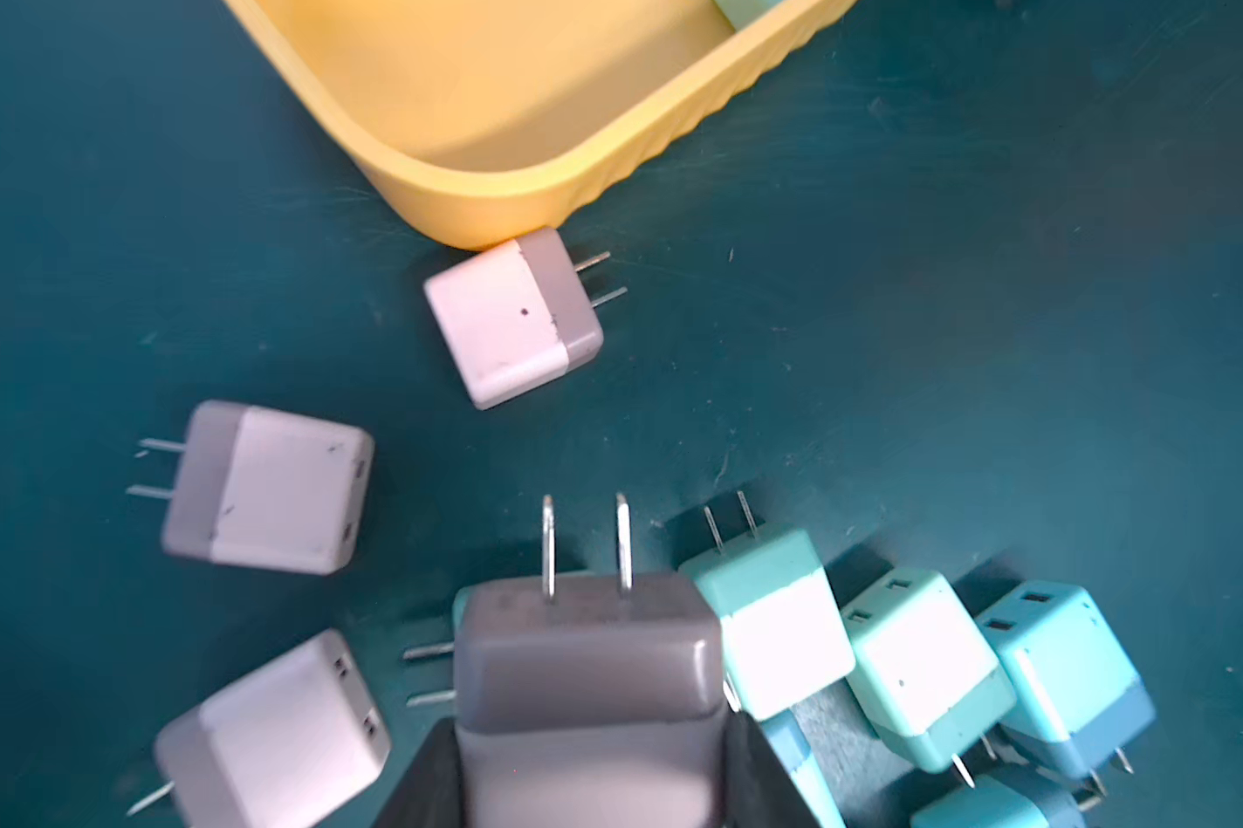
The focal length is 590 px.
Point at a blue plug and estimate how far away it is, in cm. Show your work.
Position in the image: (1081, 713)
Opposite edges: (1001, 723), (1123, 649)
Size in the image = sqrt((1123 - 1001)^2 + (723 - 649)^2) = 143 px
Physical size ≈ 4.5 cm
Depth = focal length * physical size / size in the image = 590 * 4.5 / 143 = 18.6 cm
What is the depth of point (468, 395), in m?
0.20
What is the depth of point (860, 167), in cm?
23.2
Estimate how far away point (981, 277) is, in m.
0.23
